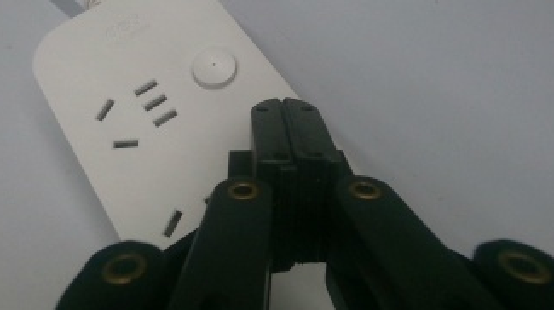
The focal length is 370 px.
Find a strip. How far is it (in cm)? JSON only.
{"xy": [137, 109], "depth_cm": 11.6}
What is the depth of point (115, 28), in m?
0.128
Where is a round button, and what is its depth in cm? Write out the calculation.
Location: (213, 65)
Edges: (193, 68), (236, 68)
Size in the image = 236 - 193 = 43 px
Actual size: about 1.4 cm
Distance = focal length * actual size / size in the image = 370 * 1.4 / 43 = 12.0 cm
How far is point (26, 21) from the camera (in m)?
0.167
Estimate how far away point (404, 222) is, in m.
0.059
